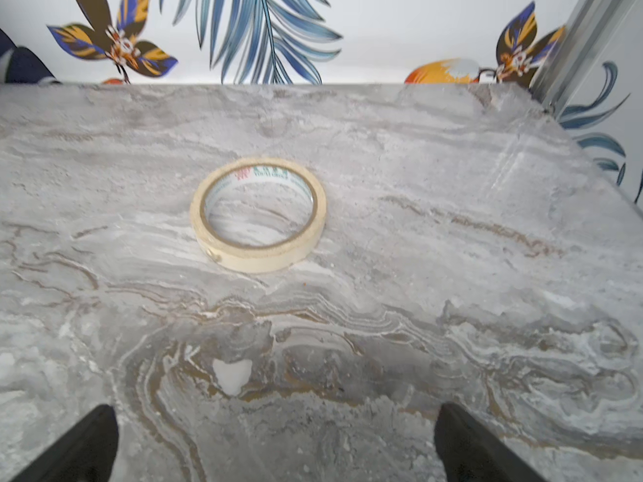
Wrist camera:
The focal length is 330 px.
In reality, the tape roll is 9.4 centimeters wide.
